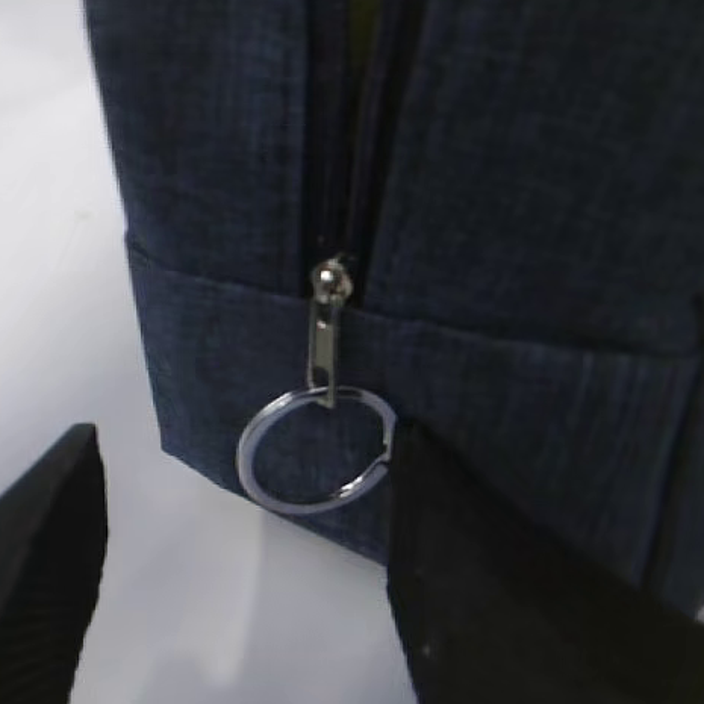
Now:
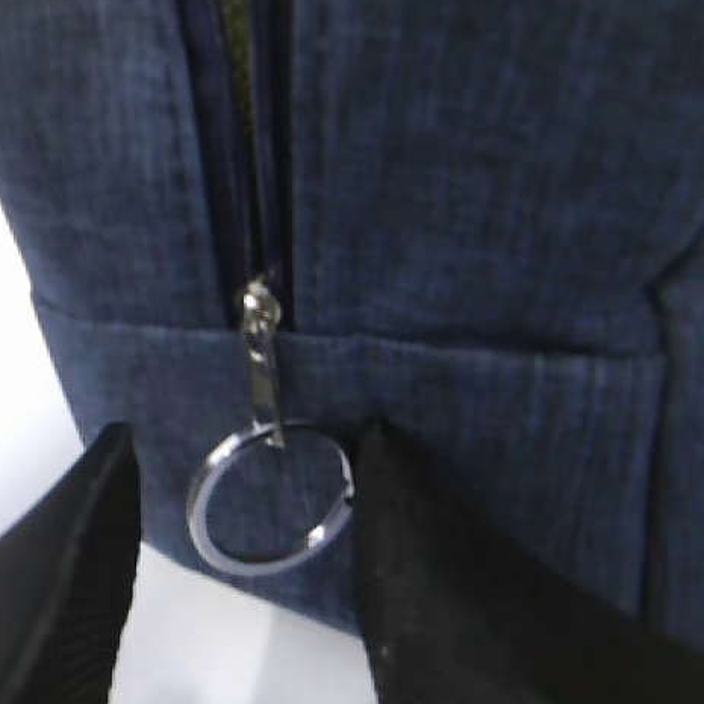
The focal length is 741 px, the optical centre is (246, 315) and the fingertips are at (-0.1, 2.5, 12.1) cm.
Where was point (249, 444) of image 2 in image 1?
[302, 401]
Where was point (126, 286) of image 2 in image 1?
[214, 245]
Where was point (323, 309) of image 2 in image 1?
[392, 294]
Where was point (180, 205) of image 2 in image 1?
[277, 177]
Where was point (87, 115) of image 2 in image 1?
[205, 89]
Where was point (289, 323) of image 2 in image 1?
[358, 300]
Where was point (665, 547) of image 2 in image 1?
[676, 517]
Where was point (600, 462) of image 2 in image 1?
[631, 446]
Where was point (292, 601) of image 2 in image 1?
[326, 531]
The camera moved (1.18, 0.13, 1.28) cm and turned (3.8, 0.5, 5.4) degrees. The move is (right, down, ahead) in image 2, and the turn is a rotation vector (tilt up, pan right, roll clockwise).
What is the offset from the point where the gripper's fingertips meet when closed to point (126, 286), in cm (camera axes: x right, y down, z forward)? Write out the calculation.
In image 1: (214, 245)
Lens distortion: small
With the camera's turn undone = (214, 245) rotated by (-3.8, -0.5, -5.4) degrees = (204, 298)
Disparity in x = 204 - 126 = 78 px
Pixels from centre = 204 - 246 = -42 px
Depth = (focal length × move right - pixels from centre × move ahead) / disparity = (741 × 1.18 - (-42) × 1.28) / 78 = (874.38 - (-53.76)) / 78 = 928.14 / 78 = 11.9 cm
Right of the camera = (x - centre x) × depth / focal length = (126 - 246) × 11.9 / 741 = -1.9 cm
Down from the camera = (y - centre y) × depth / focal length = (286 - 315) × 11.9 / 741 = -0.5 cm
Offset = (right, down, depth) - fingertips = (-1.9, -0.5, 11.9) - (-0.1, 2.5, 12.1) = (-1.8, -3.0, -0.2) cm
Would closing now pinch that exact spot? no
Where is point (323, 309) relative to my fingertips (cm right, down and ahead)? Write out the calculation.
In image 1: (392, 294)
Lens distortion: small
With the camera's turn undone = (392, 294) rotated by (-3.8, -0.5, -5.4) degrees = (385, 330)
Disparity in x = 385 - 323 = 62 px
Pixels from centre = 385 - 246 = 139 px
Depth = (focal length × move right - pixels from centre × move ahead) / disparity = (741 × 1.18 - 139 × 1.28) / 62 = (874.38 - 177.92) / 62 = 696.46 / 62 = 11.2 cm
Right of the camera = (x - centre x) × depth / focal length = (323 - 246) × 11.2 / 741 = 1.2 cm
Down from the camera = (y - centre y) × depth / focal length = (309 - 315) × 11.2 / 741 = -0.1 cm
Offset = (right, down, depth) - fingertips = (1.2, -0.1, 11.2) - (-0.1, 2.5, 12.1) = (1.3, -2.6, -0.9) cm
Would closing now pinch that exact spot? no
